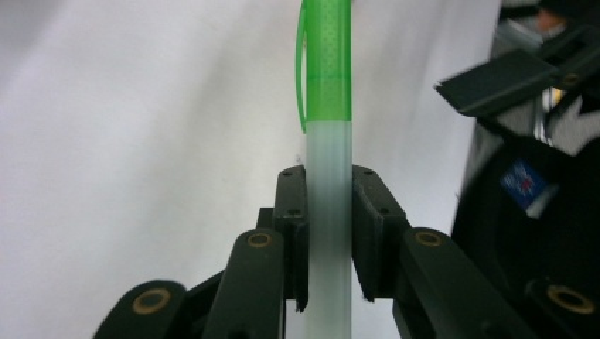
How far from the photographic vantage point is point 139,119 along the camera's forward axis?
0.162 m

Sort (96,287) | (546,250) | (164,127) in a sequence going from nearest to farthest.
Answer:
(96,287) < (164,127) < (546,250)

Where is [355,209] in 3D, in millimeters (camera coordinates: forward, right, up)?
(89, 16, -12)

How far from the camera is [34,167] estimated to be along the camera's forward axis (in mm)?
145

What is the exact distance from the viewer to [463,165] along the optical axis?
210 millimetres

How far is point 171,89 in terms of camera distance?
0.169 meters

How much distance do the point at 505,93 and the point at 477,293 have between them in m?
0.104

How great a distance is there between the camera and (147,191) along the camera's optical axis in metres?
0.156

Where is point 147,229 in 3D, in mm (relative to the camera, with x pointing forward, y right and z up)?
(153, -76, -30)

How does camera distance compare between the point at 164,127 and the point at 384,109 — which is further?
the point at 384,109

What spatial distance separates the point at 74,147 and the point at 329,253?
0.140 meters

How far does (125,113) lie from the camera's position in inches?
6.31

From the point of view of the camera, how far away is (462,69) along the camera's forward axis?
0.227 m

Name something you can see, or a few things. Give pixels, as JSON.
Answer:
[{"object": "green-capped marker", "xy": [327, 141]}]

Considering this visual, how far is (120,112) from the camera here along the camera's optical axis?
0.160 meters

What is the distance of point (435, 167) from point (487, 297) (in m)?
0.164

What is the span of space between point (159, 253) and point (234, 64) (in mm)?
113

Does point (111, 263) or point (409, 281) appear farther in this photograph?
point (111, 263)
